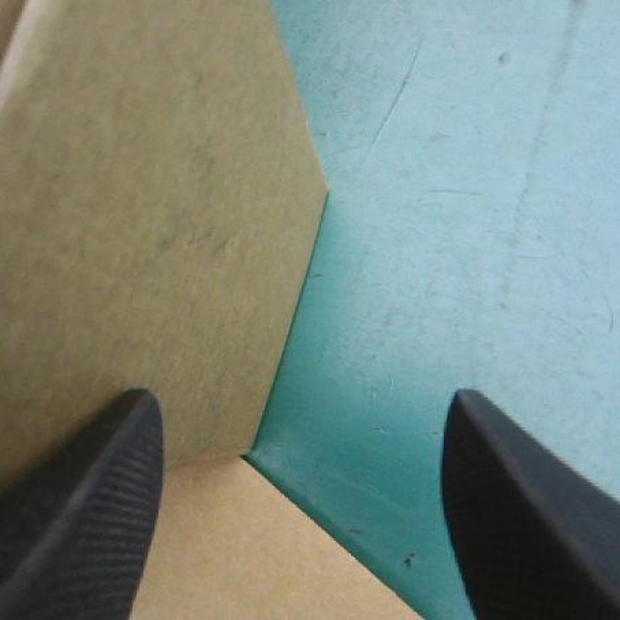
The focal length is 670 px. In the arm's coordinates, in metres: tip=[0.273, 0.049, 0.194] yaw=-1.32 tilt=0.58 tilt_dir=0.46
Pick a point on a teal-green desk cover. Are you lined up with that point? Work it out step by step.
Teal-green desk cover: at (538, 170)
Going straight down, the gripper lands at: (337, 422)
Offset right in the image: about 0.072 m
Offset up in the image: about 0.091 m
Image right, in the arm's axes = (cos(yaw), sin(yaw)) = (cos(-1.32), sin(-1.32)) = (0.248, -0.969)
Image up, in the arm's axes = (-sin(yaw), cos(yaw)) = (0.969, 0.248)
Move = offset right * image right + offset up * image up = 0.072 * (0.248, -0.969) + 0.091 * (0.969, 0.248) = (0.106, -0.047) m
New position = tip + move = (0.273, 0.049) + (0.106, -0.047) = (0.379, 0.002) m
Length of the move = sqrt(0.106^2 + (-0.047)^2) = 0.116 m
Lined up (within 0.02 m)? 0.116 >= 0.02, so no
